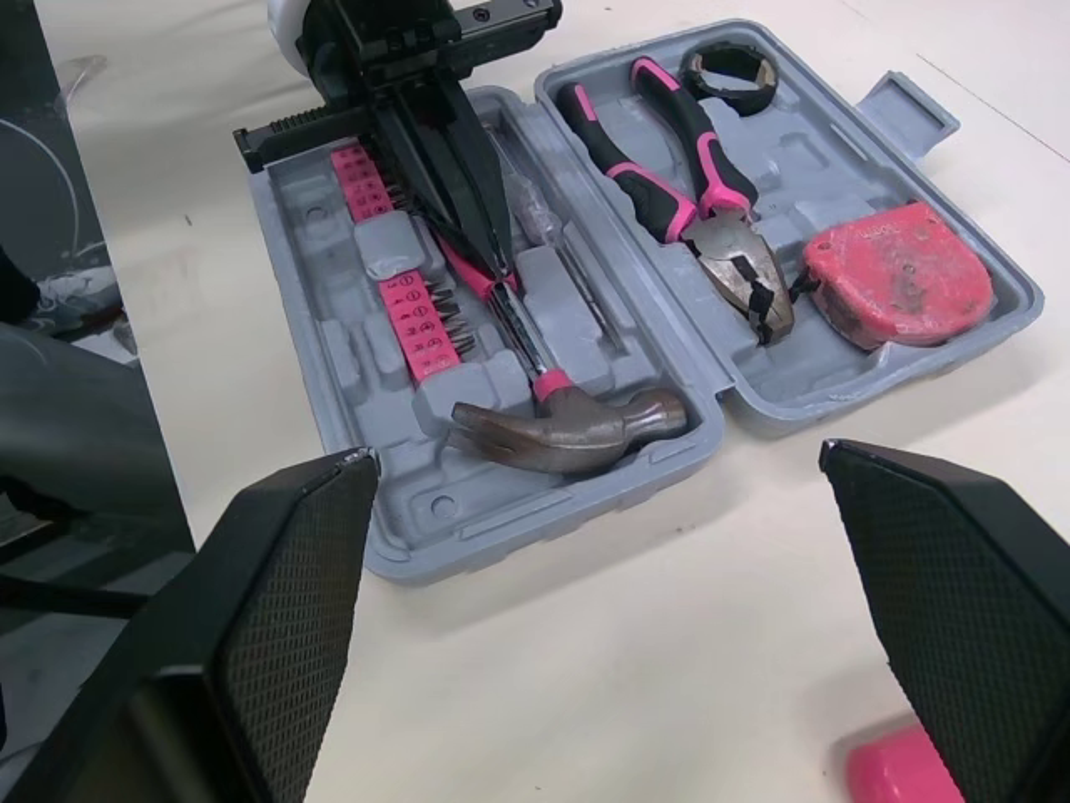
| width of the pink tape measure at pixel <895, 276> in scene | 2.3 inches |
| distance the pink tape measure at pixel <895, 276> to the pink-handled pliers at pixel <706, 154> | 3.4 inches |
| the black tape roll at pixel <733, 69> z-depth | 12.2 inches |
